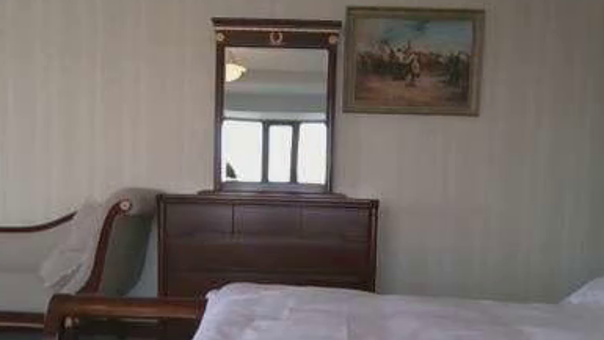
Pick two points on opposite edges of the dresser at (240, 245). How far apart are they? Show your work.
Physical span: about 112.5 cm
Opposite edges: (159, 245), (375, 245)
Span in the image = 375 - 159 = 216 px
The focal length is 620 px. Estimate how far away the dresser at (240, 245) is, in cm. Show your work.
Depth = focal length * physical span / span in the image = 620 * 112.5 / 216 = 322.9 cm
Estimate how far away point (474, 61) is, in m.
3.578
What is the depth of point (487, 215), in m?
3.680
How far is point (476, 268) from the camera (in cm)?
371.1
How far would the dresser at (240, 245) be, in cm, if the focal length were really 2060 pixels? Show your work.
Depth = focal length * physical span / span in the image = 2060 * 112.5 / 216 = 1072.9 cm
